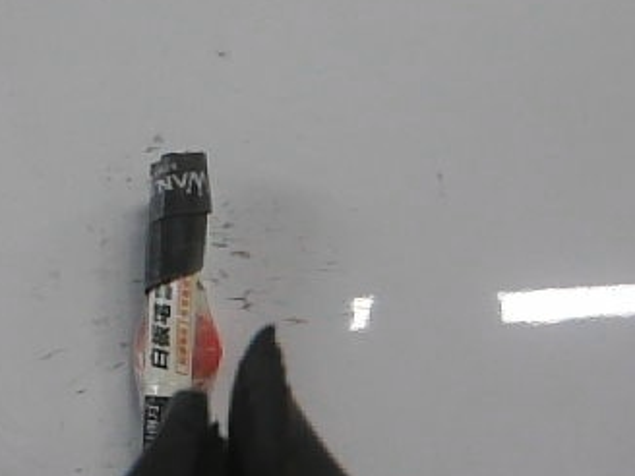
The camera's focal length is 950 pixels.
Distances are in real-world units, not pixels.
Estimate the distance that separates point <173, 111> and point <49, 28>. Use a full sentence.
The vector from point <173, 111> to point <49, 28> has a length of 56 mm.
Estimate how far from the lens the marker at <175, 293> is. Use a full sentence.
The marker at <175, 293> appears at a camera distance of 304 mm.
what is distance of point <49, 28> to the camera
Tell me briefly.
In camera coordinates, point <49, 28> has a depth of 345 mm.
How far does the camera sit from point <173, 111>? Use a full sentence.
In this image, the depth of point <173, 111> is roughly 341 mm.
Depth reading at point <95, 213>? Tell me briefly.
Point <95, 213> has a depth from the camera of 334 mm.
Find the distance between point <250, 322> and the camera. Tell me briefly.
The camera is separated from point <250, 322> by 332 mm.
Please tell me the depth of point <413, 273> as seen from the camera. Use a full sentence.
From the look of it, point <413, 273> is 336 mm from the camera.
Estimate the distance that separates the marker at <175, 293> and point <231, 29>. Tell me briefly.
Straight-line distance, the marker at <175, 293> to point <231, 29>: 104 mm.
